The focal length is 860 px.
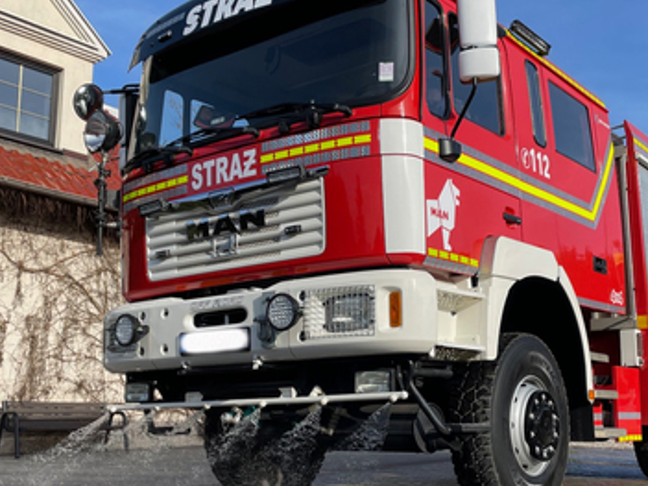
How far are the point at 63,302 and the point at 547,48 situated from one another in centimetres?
866

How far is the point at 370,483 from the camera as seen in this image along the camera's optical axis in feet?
28.1

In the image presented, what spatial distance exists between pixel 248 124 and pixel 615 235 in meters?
3.49

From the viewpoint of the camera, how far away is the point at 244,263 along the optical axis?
5.07 m

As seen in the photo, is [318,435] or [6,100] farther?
[6,100]

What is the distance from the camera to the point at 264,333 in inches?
187

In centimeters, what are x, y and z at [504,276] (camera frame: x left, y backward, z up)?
(-108, -509, -20)

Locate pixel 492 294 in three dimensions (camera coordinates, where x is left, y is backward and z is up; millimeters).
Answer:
(-983, -4984, -301)

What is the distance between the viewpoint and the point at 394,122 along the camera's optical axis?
4734mm

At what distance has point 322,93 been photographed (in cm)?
511

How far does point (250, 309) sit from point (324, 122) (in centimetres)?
113

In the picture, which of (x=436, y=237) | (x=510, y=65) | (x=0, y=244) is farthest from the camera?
(x=0, y=244)

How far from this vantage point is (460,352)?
15.8ft

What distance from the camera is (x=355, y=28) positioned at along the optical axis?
16.8 feet

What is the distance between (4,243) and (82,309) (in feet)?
4.86

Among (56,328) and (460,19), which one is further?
(56,328)

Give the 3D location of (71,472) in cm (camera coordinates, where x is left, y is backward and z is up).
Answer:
(289, -986, -262)

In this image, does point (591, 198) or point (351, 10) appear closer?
point (351, 10)

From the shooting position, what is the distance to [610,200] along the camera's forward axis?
23.3ft

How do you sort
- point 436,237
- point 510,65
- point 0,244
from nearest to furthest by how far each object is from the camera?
1. point 436,237
2. point 510,65
3. point 0,244

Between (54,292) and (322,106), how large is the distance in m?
8.82

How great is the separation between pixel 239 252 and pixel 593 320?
3195 mm

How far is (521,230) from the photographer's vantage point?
560 centimetres
